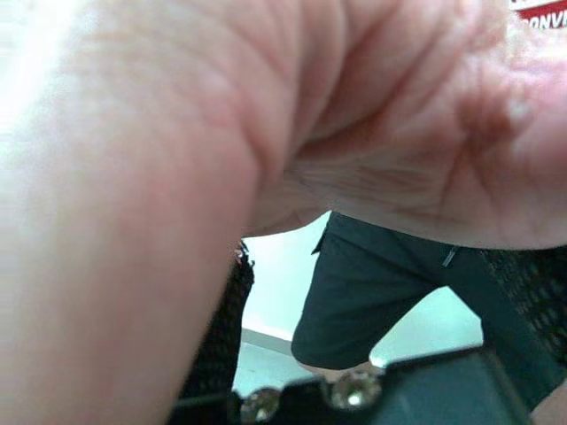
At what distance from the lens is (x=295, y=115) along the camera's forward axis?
0.07 m

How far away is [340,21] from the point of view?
0.06 metres

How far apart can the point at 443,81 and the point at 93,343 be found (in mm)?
96

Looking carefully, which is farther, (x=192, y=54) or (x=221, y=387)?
(x=221, y=387)

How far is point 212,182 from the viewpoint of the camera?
0.05 metres

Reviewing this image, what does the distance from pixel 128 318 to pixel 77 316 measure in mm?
30

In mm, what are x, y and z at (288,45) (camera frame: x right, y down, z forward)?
(1, -28, 61)

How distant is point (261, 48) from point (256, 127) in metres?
0.01

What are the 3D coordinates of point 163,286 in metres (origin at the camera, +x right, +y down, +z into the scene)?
(-0.017, 0.011, 0.050)

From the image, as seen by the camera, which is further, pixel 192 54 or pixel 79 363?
pixel 79 363

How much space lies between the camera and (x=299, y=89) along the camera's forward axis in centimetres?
6.7

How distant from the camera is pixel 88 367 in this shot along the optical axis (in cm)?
8.4

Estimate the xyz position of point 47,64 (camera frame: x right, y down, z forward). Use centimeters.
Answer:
(-3.5, -2.2, 5.3)

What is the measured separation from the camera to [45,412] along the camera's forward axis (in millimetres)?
78

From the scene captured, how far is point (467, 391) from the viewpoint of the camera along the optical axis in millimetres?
39

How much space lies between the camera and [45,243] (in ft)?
0.19

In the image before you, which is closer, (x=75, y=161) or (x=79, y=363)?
(x=75, y=161)

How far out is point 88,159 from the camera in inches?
1.90

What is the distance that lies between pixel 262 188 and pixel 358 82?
0.03m

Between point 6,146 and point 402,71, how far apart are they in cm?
7.1

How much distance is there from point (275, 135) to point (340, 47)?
2.1 centimetres
